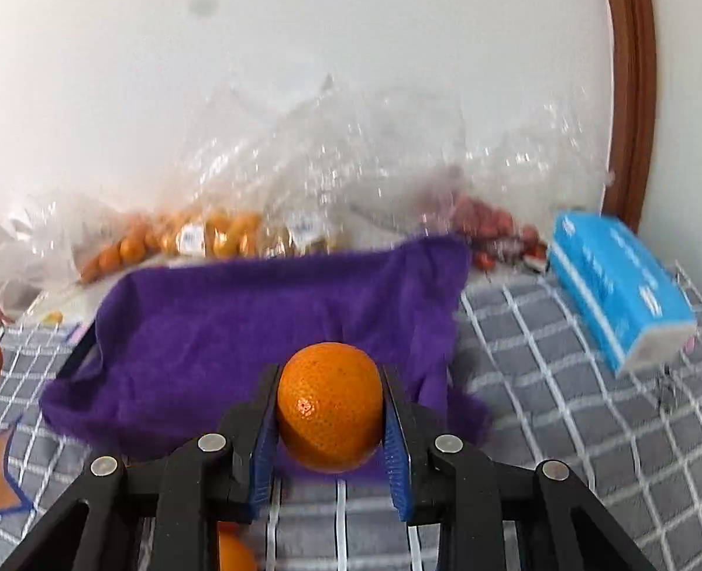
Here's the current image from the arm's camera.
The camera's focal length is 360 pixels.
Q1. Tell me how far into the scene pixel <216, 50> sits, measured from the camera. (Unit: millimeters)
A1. That's 386 millimeters.

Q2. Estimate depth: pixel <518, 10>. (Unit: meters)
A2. Its depth is about 0.342 meters.

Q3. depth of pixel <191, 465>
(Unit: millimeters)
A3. Looks like 65 millimeters.

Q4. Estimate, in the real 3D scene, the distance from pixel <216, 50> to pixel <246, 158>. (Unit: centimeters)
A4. Best guess: 16.6 centimeters.

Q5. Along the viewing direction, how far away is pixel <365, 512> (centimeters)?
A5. Roughly 18.6 centimeters from the viewpoint.

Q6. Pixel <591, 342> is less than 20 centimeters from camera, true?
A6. Nope.

